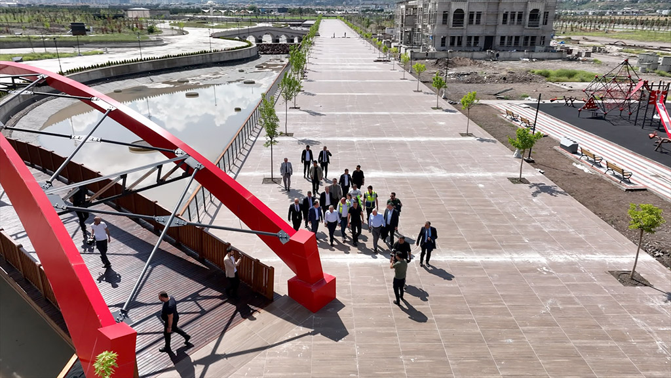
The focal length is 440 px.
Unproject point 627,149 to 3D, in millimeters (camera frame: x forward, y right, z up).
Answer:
(21344, 14062, 1878)

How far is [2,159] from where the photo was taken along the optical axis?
822cm

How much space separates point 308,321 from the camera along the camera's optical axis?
354 inches

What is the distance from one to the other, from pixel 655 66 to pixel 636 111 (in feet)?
87.3

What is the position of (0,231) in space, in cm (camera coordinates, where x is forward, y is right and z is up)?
(1026, -776, -99)

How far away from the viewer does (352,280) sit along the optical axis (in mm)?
10539

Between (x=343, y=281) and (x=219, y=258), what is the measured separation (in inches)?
116

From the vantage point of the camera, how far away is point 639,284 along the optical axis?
416 inches

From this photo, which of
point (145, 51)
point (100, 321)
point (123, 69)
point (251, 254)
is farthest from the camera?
point (145, 51)

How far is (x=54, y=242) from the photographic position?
694cm

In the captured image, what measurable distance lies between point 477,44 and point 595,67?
1772 cm

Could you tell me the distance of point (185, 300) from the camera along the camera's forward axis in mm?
9242

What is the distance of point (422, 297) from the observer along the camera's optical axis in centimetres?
995

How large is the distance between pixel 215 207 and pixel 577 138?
1927 centimetres

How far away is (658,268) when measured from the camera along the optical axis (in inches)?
446

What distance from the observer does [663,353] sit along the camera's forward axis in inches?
329

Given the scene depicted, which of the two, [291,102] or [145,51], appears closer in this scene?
[291,102]

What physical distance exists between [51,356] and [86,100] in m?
6.09

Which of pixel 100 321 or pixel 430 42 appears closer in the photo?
pixel 100 321

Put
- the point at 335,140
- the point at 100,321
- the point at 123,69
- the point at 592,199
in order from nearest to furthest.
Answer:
the point at 100,321
the point at 592,199
the point at 335,140
the point at 123,69

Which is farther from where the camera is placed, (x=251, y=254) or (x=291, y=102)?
(x=291, y=102)

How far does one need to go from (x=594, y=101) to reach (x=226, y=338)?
29323mm

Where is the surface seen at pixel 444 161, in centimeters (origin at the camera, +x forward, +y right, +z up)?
(1892, 466, 116)
